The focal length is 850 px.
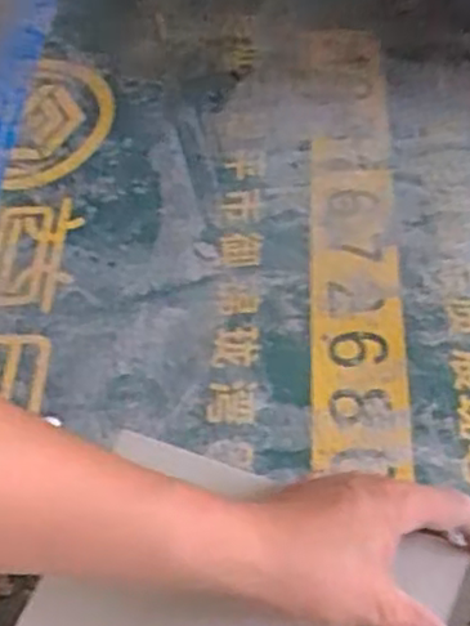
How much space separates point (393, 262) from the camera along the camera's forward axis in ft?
2.158

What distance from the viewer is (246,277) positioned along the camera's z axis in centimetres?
66.1

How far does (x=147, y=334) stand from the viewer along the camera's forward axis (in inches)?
25.24

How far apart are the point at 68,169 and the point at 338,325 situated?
0.290 metres

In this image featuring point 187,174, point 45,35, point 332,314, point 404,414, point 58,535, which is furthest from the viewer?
point 45,35

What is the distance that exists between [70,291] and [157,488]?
351mm

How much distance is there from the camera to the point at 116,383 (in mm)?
615

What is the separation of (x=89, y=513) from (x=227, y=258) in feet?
1.233

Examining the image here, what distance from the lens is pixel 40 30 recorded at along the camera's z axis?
2.914 ft

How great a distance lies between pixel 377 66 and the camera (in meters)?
0.804

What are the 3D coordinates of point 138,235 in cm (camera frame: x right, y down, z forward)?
(-7.7, -6.1, 70.0)

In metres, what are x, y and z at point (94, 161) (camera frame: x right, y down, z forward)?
(-0.121, -0.129, 0.762)

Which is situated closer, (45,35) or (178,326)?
(178,326)

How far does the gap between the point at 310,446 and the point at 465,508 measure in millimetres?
152

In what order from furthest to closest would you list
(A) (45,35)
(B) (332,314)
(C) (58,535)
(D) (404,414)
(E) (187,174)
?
(A) (45,35) > (E) (187,174) > (B) (332,314) > (D) (404,414) > (C) (58,535)

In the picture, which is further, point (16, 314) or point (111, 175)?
point (111, 175)

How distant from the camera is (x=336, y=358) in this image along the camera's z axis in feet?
1.996

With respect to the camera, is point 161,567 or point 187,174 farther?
point 187,174

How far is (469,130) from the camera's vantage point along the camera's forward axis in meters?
0.733

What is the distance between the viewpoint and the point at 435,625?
1.350 ft

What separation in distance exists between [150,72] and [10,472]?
59.3 cm

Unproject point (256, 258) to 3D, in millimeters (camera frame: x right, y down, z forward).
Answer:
(17, -42, 670)

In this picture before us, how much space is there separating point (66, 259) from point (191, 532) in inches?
15.40
